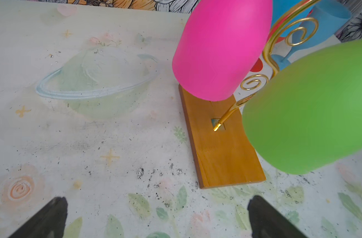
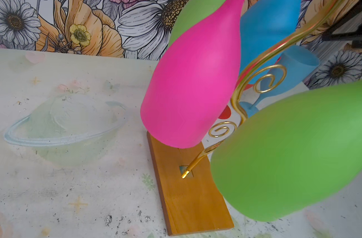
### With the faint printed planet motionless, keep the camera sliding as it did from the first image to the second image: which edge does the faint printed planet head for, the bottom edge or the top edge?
the bottom edge

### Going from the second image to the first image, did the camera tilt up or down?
down

